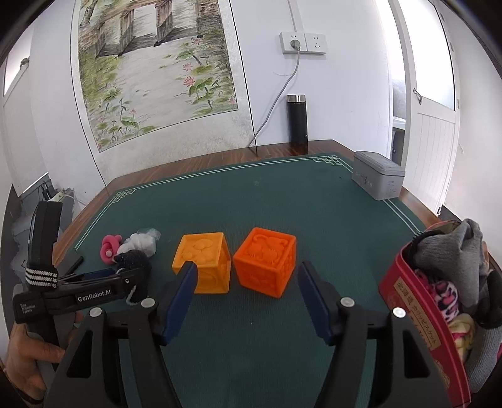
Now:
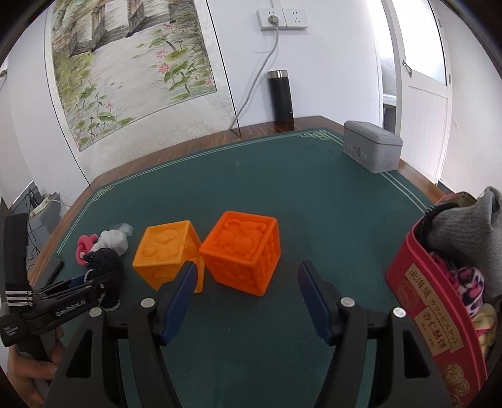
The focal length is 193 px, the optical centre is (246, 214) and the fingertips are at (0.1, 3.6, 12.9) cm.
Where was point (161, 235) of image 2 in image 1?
[198, 243]
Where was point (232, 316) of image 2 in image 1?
[253, 313]
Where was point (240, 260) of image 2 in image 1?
[267, 266]
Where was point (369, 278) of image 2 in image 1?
[365, 287]
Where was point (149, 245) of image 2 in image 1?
[186, 250]
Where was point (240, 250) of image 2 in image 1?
[267, 259]
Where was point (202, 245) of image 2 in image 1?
[236, 253]
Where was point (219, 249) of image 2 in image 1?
[250, 257]
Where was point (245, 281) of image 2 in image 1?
[268, 284]
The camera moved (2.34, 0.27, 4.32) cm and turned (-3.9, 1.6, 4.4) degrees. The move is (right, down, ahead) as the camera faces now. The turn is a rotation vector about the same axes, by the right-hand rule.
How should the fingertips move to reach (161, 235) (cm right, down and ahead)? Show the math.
Match in image 1: (198, 243)
Lens distortion: too large to triangulate
Estimated depth ≈ 17.7 cm
Right of the camera ≈ -8.4 cm
Down from the camera ≈ 2.1 cm
Offset = (right, down, depth) - fingertips = (-8.4, 2.1, 17.7) - (0.1, 3.6, 12.9) = (-8.5, -1.5, 4.8) cm
If I closed now, would that point be between the fingertips? no
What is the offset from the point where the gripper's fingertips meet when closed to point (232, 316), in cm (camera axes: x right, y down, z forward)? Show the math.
Match in image 1: (253, 313)
Lens distortion: too large to triangulate
Estimated depth ≈ 15.7 cm
Right of the camera ≈ -1.3 cm
Down from the camera ≈ 9.3 cm
Offset = (right, down, depth) - fingertips = (-1.3, 9.3, 15.7) - (0.1, 3.6, 12.9) = (-1.4, 5.7, 2.8) cm
If I closed now, would that point be between the fingertips? no
